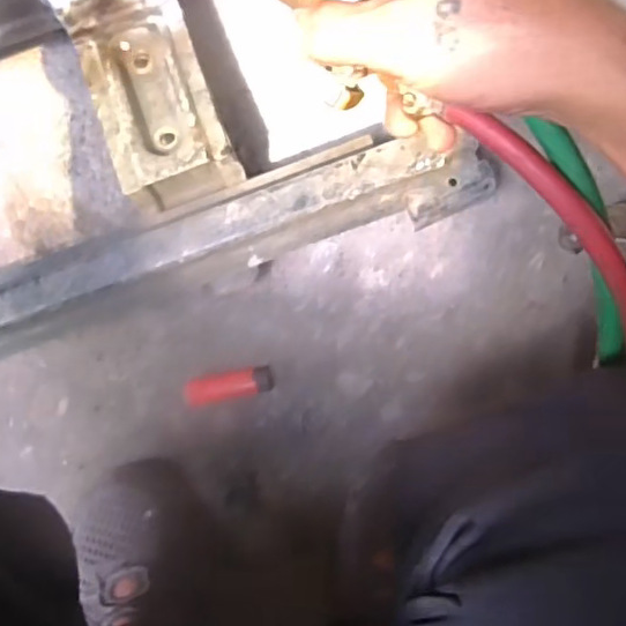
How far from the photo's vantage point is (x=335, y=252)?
24.44 inches

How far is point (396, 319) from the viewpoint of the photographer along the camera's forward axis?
0.628m

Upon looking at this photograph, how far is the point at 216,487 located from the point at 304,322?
0.568ft

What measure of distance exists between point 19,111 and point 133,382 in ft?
0.901

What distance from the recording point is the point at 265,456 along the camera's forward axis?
63.8cm

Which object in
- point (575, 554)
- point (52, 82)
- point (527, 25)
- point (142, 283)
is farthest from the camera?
point (52, 82)

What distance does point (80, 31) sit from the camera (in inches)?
21.26

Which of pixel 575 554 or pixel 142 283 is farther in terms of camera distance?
pixel 142 283

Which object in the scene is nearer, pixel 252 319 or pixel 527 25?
pixel 527 25

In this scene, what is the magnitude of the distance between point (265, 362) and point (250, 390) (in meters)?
0.030

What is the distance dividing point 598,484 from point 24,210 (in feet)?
1.788

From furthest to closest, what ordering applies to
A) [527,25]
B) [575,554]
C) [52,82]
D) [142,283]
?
[52,82], [142,283], [575,554], [527,25]

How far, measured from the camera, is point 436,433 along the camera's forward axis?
63.9 centimetres

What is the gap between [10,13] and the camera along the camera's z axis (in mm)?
531

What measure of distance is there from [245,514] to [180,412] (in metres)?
0.115

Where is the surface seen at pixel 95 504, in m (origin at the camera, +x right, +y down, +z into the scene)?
(-0.191, 0.167, 0.605)

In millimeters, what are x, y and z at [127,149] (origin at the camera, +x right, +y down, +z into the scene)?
(-149, -131, 532)

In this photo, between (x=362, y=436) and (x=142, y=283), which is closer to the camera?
(x=142, y=283)

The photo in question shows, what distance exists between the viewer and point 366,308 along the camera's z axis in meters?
0.627

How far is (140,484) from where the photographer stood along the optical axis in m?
0.606

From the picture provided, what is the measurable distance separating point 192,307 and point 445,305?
0.236 meters

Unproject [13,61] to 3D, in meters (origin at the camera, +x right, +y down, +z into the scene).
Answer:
(-0.282, -0.236, 0.619)

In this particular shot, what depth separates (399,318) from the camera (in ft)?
2.060
